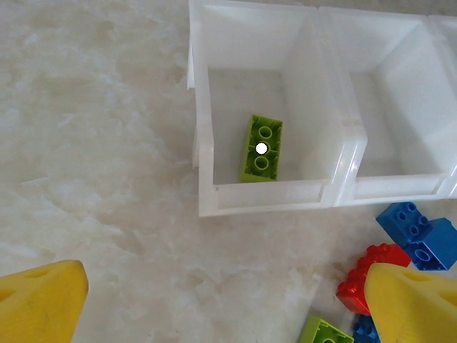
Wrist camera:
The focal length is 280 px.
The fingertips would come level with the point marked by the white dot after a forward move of 186 mm.
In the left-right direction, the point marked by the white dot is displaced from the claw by 34 mm to the right.
